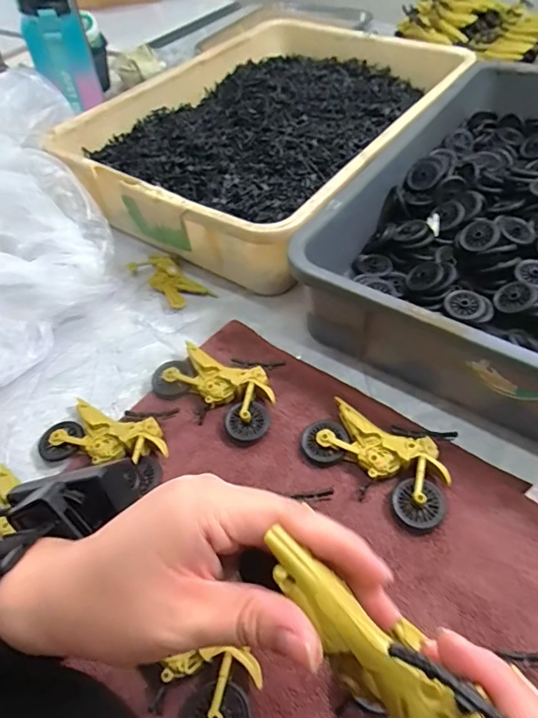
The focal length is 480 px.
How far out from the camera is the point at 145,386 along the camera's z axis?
446 millimetres

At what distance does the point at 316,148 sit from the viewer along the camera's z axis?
602 mm

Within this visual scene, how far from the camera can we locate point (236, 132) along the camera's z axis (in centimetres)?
64.3

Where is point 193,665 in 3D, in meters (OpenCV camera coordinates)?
(-0.046, 0.186, 0.289)

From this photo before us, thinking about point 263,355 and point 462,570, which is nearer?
point 462,570

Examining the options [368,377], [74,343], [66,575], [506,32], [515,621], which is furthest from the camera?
[506,32]

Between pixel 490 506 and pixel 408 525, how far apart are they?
66mm

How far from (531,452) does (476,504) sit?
0.242 ft

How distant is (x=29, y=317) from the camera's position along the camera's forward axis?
1.519 feet

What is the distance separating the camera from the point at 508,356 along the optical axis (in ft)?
1.113

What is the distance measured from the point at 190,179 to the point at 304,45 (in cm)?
38.6

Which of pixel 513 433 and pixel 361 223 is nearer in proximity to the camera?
pixel 513 433

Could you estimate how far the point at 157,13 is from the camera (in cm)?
128.8

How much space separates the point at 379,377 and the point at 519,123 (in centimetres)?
50.1

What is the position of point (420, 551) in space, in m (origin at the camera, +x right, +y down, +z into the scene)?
(0.107, 0.136, 0.336)

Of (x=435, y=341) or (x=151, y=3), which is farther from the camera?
(x=151, y=3)

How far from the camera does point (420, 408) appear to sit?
0.420 meters

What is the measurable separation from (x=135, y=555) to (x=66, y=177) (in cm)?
43.9

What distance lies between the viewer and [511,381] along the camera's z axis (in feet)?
1.196

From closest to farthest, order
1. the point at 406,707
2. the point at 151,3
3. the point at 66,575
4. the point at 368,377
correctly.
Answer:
the point at 406,707 < the point at 66,575 < the point at 368,377 < the point at 151,3

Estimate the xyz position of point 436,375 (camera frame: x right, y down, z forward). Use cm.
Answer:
(14.5, 1.4, 41.2)

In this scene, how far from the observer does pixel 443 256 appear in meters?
0.504

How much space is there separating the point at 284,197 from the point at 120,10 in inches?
41.88
